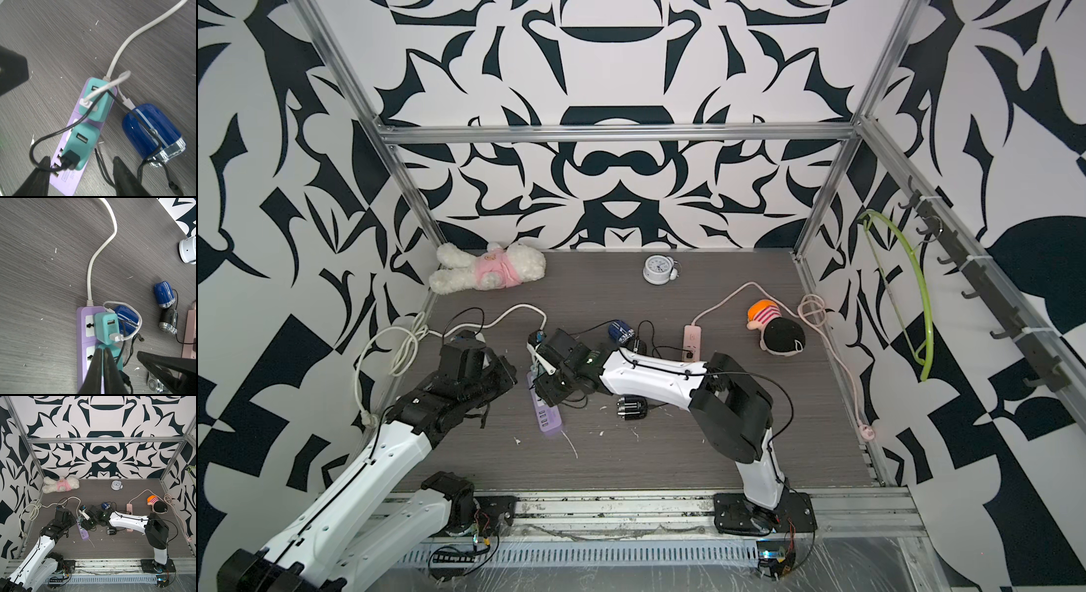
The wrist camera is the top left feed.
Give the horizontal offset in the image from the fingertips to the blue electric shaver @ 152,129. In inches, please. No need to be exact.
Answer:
right 3
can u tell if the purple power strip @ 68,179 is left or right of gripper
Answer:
left
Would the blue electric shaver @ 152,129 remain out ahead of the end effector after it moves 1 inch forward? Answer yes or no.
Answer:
Yes.
